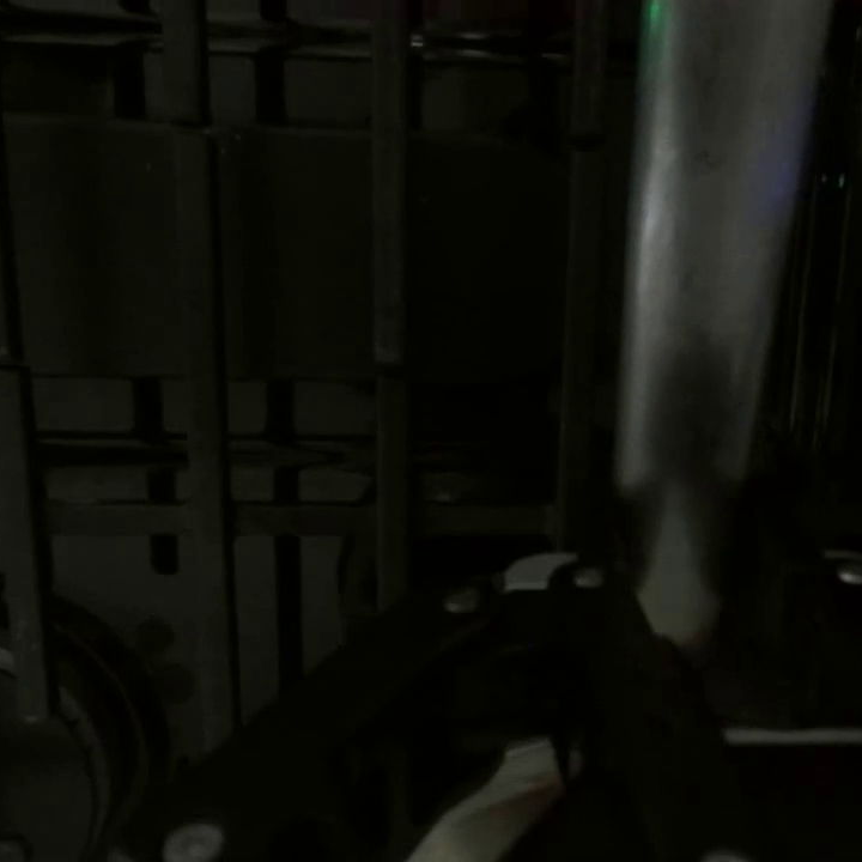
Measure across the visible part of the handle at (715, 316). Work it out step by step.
Real span ≈ 2.4 cm
Edges: (625, 301), (773, 327)
Span in the image = sqrt((773 - 625)^2 + (327 - 301)^2) = 150 px
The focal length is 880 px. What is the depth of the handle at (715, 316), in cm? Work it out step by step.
Distance from the camera = focal length * real span / span in the image = 880 * 2.4 / 150 = 14.1 cm
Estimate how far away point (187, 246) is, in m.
0.225
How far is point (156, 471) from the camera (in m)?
0.256
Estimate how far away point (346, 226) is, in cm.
25.4
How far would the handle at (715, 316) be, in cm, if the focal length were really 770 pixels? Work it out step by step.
Distance from the camera = focal length * real span / span in the image = 770 * 2.4 / 150 = 12.3 cm
